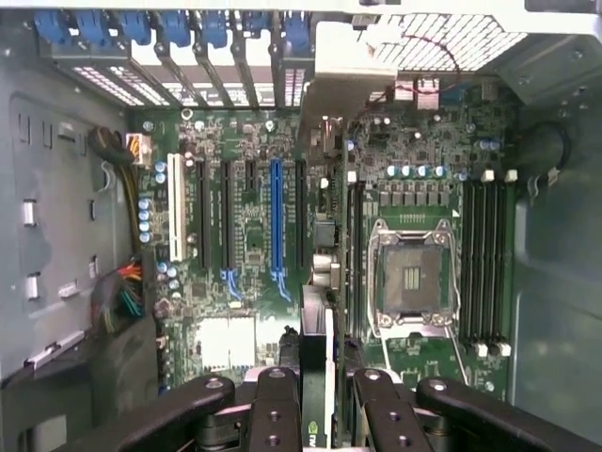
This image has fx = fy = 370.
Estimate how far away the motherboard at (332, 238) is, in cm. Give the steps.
Real size ≈ 31.6 cm
Endpoints: (140, 235), (510, 242)
Size in pixels = √((510 − 140)² + (242 − 235)²) = 370 px
Depth = focal length × real size ÷ size in pixels = 370 × 31.6 ÷ 370 = 31.6 cm
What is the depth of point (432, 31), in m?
0.20
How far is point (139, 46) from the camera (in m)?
0.20
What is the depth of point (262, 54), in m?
0.20
